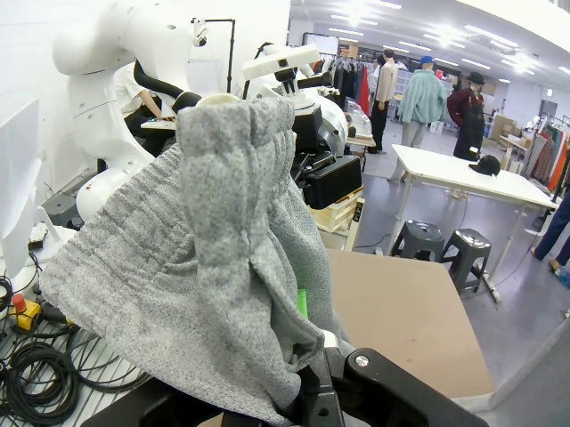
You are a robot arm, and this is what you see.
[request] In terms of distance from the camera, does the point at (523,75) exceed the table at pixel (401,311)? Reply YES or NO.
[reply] YES
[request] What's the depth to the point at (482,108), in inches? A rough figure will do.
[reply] 126
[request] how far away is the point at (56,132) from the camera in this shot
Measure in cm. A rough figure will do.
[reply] 238
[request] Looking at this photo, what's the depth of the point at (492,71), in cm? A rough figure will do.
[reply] 501
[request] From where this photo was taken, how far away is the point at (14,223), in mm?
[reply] 586
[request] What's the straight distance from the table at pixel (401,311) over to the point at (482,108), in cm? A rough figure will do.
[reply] 362
